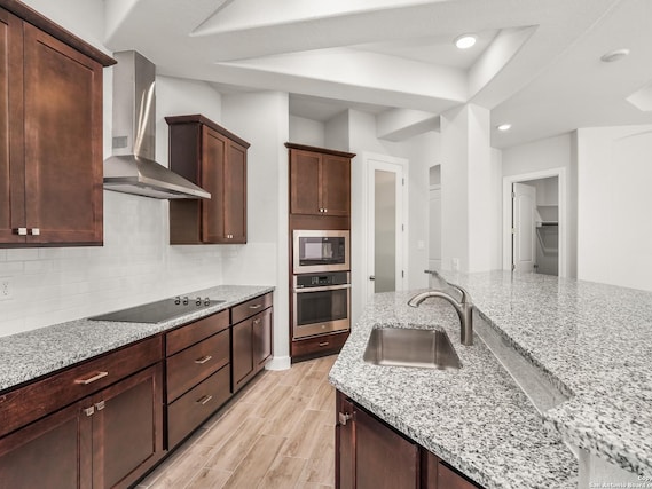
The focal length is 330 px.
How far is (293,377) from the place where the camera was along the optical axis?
335 cm

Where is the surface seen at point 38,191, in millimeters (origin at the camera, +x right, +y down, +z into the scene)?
(-1293, -237, 1479)

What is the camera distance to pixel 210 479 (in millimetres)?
1925

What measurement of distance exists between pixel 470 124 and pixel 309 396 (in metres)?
2.95

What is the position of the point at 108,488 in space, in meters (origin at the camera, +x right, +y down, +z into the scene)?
(-1.04, 1.16, 1.58)

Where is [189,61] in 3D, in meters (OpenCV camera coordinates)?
(-1.02, -1.37, 2.48)

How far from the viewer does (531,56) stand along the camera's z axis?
238 cm

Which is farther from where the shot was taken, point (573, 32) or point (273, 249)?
point (273, 249)

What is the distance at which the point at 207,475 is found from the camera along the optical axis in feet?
6.40

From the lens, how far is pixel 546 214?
6.34 metres

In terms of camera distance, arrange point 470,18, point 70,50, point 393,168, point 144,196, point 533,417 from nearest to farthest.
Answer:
point 533,417
point 70,50
point 470,18
point 144,196
point 393,168

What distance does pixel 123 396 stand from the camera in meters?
1.67

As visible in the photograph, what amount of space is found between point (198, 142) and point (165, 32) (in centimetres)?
83

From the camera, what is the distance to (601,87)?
10.3 ft

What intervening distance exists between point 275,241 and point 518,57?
8.43 ft

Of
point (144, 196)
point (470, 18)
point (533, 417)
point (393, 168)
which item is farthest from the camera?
point (393, 168)

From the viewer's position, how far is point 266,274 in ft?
11.7

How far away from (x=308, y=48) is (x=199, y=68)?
91cm

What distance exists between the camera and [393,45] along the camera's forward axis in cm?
282

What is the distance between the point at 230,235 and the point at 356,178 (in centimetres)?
184

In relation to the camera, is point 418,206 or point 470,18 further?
point 418,206

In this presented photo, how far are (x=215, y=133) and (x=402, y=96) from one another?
5.73 feet
